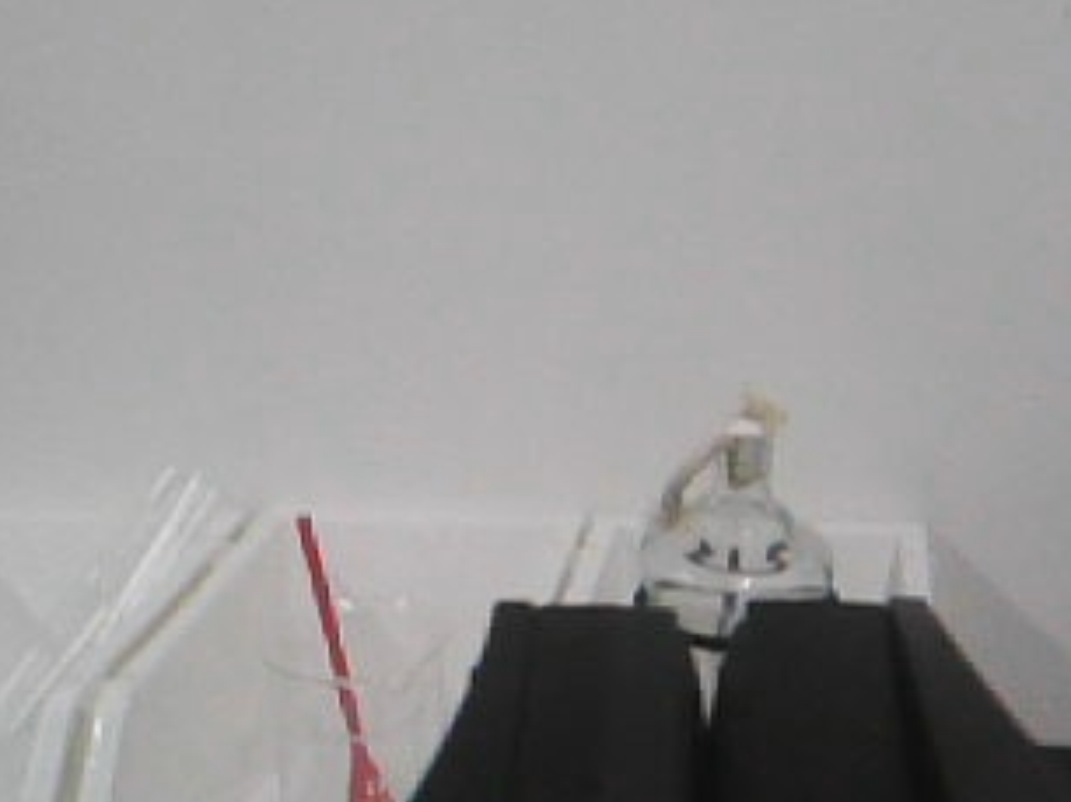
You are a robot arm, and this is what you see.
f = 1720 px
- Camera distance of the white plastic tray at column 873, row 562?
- About 0.789 m
